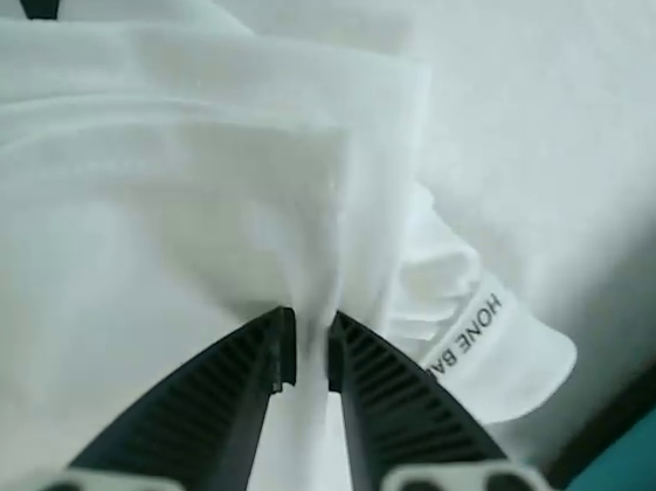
What is the distance between the small white label at (477, 327) and pixel (90, 360), measured point to point?
Options: 1 cm | 2 cm | 5 cm | 10 cm
=> 10 cm
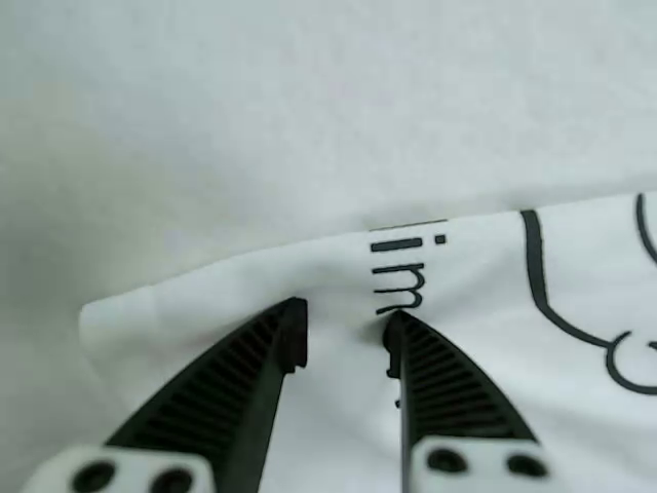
What is the distance between pixel (446, 391) and the shirt at (513, 338), measured point to point?
Options: 11 cm | 6 cm
=> 6 cm
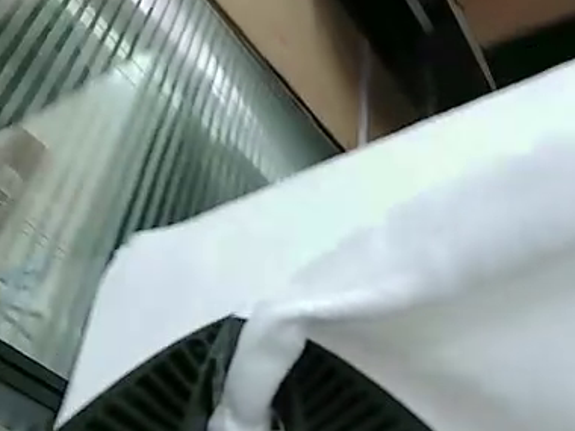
What is the distance between pixel (522, 52) and pixel (227, 390), measured point to point?
Options: 177 cm | 114 cm | 74 cm | 274 cm
=> 114 cm
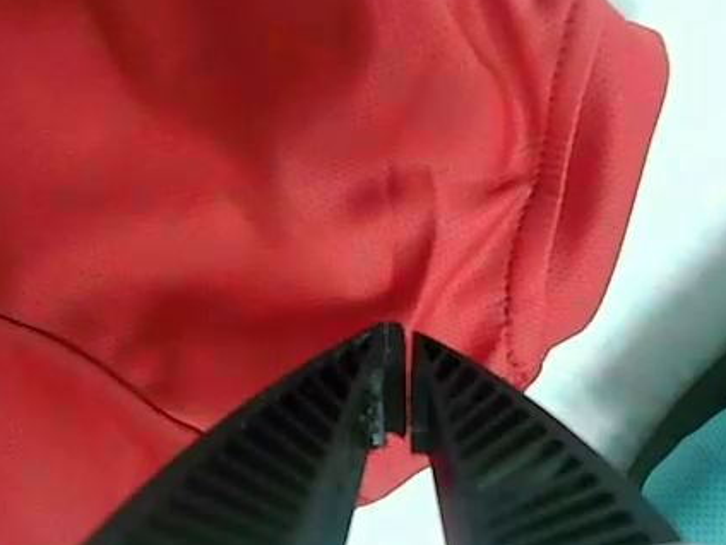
What is the distance between pixel (343, 107) and pixel (221, 53), measured point to point? A rough figure will do.
=> 3 cm
